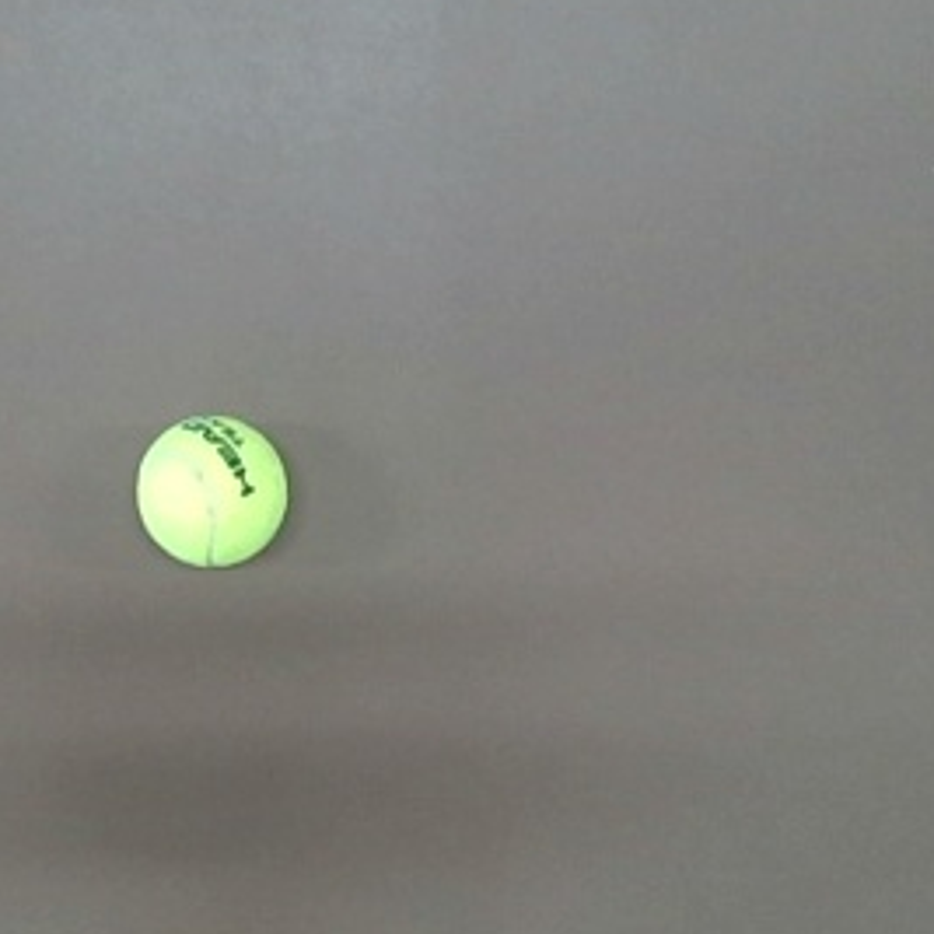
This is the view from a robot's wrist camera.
The ball is roughly 2.5 inches across.
